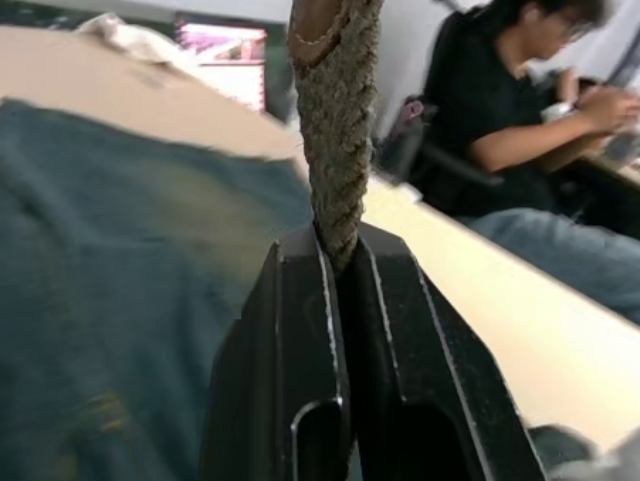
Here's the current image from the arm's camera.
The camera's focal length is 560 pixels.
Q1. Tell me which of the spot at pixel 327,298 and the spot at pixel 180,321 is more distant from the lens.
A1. spot at pixel 180,321

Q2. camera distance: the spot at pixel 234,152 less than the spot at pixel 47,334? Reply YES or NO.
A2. NO

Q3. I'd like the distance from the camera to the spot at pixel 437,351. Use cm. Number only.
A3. 7

